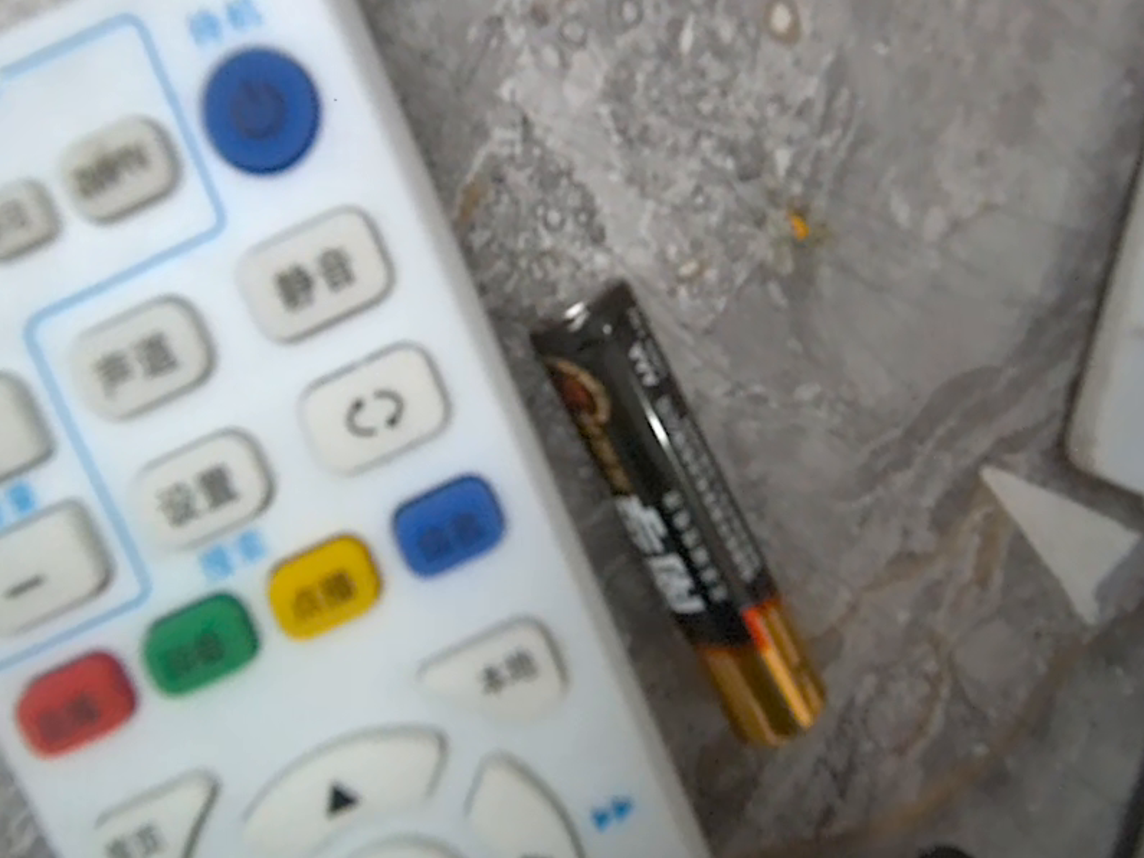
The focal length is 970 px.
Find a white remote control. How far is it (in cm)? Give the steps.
Position in the image: (108, 262)
Endpoints: (38, 817), (585, 560)
Apparent size = sqrt((585 - 38)**2 + (817 - 560)**2) = 604 px
Real size ~ 4.7 cm
Depth = focal length * real size / apparent size = 970 * 4.7 / 604 = 7.5 cm
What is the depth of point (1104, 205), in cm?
9.4
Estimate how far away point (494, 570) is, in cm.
7.7
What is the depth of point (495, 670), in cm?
7.6
